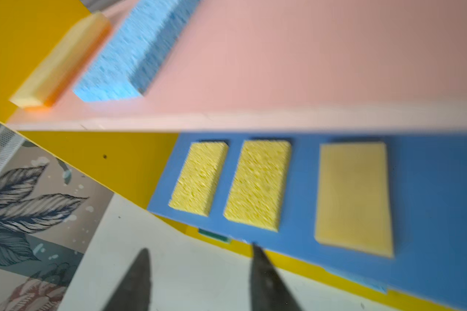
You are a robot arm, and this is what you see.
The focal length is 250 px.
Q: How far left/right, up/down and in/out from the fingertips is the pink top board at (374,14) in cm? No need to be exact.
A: right: 6 centimetres, up: 8 centimetres, forward: 3 centimetres
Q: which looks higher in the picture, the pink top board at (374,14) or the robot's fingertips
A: the pink top board at (374,14)
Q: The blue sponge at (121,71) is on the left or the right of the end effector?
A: left
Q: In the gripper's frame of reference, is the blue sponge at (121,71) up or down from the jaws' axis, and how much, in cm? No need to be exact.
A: up: 4 centimetres
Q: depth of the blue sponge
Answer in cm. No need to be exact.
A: 16 centimetres
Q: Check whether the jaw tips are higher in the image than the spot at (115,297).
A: yes
